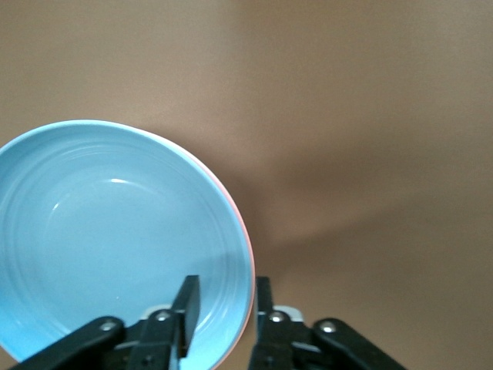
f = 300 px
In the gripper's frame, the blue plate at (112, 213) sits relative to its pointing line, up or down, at 3.2 cm up.
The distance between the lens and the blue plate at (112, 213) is 22.3 cm.
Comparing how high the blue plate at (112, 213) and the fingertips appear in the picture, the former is higher.
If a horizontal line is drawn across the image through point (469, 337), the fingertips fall above it.
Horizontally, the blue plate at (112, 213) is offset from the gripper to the left.
